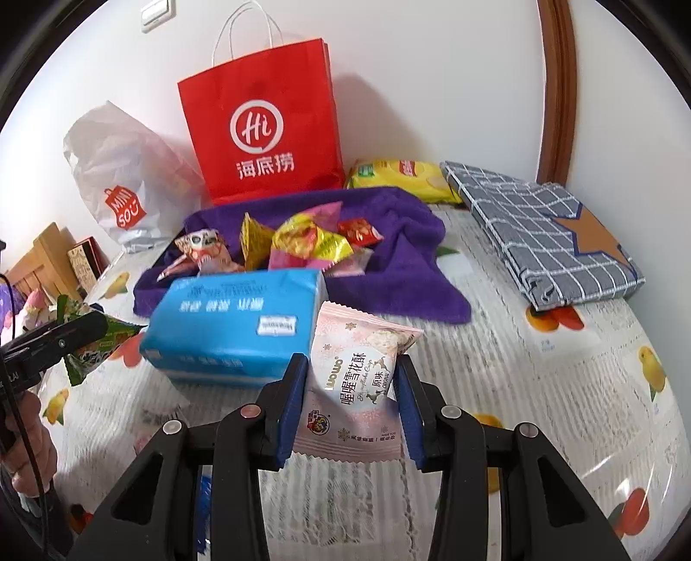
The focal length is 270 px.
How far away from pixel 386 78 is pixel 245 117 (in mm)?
257

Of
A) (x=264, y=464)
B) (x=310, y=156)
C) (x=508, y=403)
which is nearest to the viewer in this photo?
(x=264, y=464)

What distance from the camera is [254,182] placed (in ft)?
1.22

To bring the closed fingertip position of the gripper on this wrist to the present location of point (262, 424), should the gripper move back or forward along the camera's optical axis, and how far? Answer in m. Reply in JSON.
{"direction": "back", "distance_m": 0.057}

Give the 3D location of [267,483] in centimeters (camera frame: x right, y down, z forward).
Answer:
(-5.7, 12.9, 14.0)

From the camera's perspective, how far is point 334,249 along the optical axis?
24.0 cm

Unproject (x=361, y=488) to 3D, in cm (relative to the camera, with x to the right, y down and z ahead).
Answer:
(0.7, 12.5, 13.7)

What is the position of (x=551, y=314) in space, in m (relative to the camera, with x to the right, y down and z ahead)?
(0.205, 0.022, 0.215)

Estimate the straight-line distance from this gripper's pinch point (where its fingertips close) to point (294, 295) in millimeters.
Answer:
80

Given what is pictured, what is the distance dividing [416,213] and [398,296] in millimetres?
115

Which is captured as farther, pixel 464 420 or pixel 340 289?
pixel 340 289

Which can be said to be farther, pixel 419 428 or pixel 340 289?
pixel 340 289

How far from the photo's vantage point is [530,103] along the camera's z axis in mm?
349

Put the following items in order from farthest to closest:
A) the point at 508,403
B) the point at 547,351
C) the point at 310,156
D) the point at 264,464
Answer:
the point at 310,156, the point at 547,351, the point at 508,403, the point at 264,464

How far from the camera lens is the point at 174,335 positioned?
0.17 metres

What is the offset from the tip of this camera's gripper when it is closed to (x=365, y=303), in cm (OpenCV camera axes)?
(1.2, -2.8, 11.2)

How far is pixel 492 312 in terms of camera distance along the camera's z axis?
23.0 centimetres

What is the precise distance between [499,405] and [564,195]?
433mm

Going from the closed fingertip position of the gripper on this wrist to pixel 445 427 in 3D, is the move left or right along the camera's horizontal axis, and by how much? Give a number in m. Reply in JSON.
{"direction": "right", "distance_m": 0.028}

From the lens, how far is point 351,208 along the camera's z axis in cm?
38.3

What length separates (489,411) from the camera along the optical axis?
16.6 cm

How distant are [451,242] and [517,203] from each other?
181 mm

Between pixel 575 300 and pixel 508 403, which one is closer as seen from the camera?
pixel 508 403

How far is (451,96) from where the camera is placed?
37.0 centimetres

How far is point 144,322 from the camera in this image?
10.30 inches

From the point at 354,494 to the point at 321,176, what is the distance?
381 millimetres

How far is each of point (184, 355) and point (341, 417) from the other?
13.4cm
